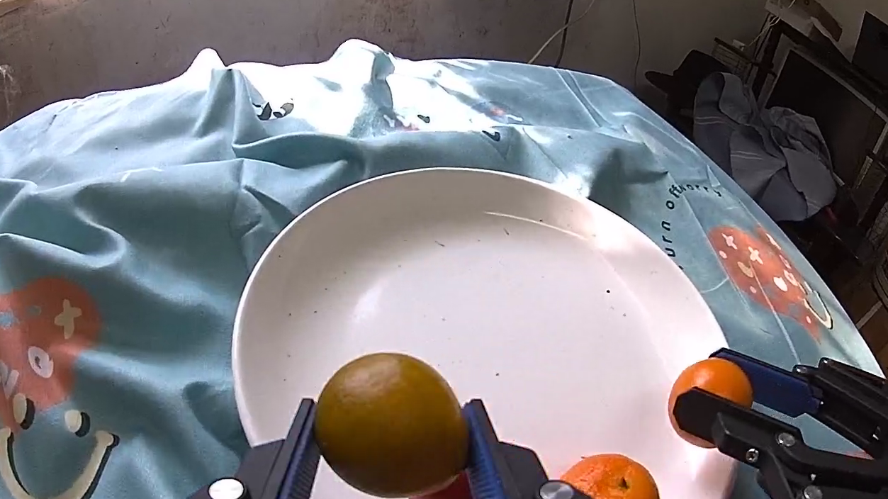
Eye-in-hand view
<question>From the camera's viewpoint, should the yellow fruit at (391, 429) be moved right or left to close the sideways gap to the orange at (620, 483)?</question>
<answer>right</answer>
<question>Name the side of the orange at (620, 483) where the yellow fruit at (391, 429) isn't, right or left.</question>
<answer>right</answer>
<question>Is a leftward sweep from the image centre the one that risks meeting the blue cloth at (64, 294)?</question>
<answer>yes</answer>
<question>To fix the centring error on the blue cloth at (64, 294), should the camera be rotated left or right?</question>
<answer>left</answer>
